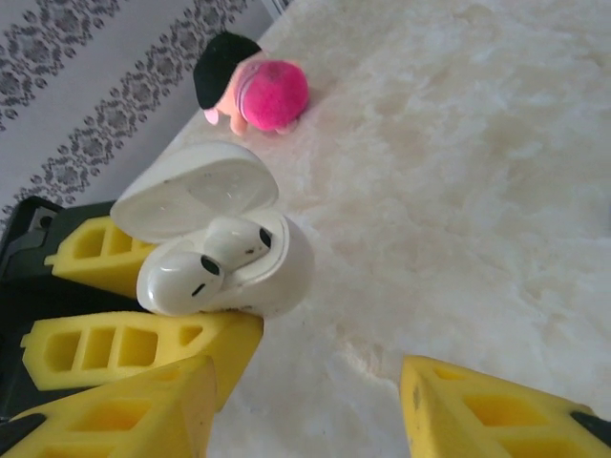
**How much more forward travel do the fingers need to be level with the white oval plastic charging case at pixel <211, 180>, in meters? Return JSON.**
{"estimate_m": 0.014}

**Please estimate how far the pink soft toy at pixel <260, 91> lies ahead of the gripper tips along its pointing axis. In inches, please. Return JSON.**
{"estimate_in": 15.9}

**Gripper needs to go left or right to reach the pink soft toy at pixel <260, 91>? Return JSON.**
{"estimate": "left"}

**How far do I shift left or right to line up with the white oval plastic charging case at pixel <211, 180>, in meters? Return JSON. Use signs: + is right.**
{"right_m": -0.023}

